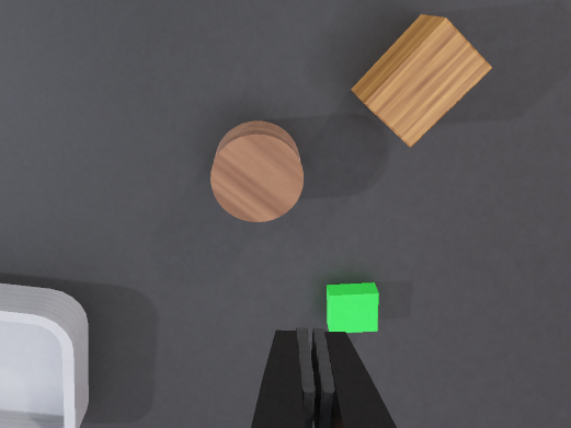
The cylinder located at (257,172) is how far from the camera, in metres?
About 0.214 metres.
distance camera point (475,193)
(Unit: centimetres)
It's 24.9 centimetres away.
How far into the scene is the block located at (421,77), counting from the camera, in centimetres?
Roughly 19.3 centimetres.
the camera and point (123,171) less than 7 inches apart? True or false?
false
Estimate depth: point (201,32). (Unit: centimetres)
It's about 21.4 centimetres away.
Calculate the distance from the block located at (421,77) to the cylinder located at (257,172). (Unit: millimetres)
They're about 75 millimetres apart.
